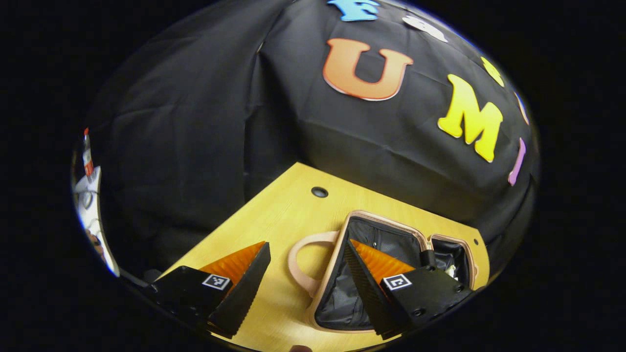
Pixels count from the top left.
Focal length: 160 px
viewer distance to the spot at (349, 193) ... 47.3 centimeters.
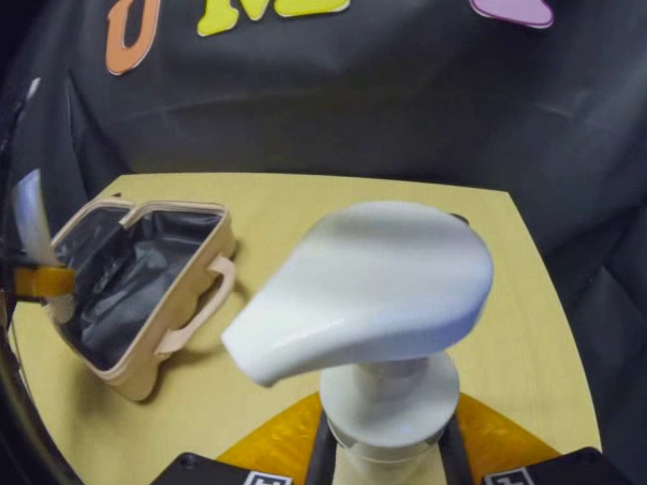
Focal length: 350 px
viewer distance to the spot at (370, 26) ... 52.4 centimeters.
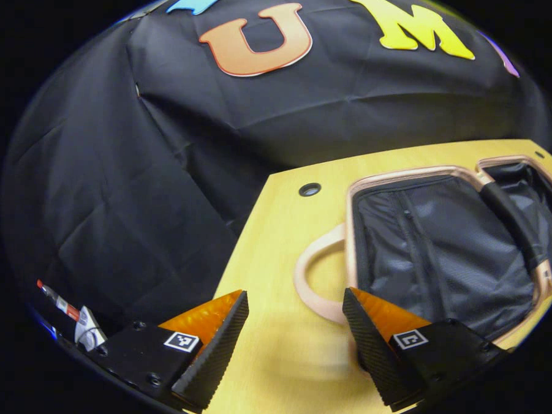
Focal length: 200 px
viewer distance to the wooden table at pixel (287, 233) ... 31.7 centimeters.
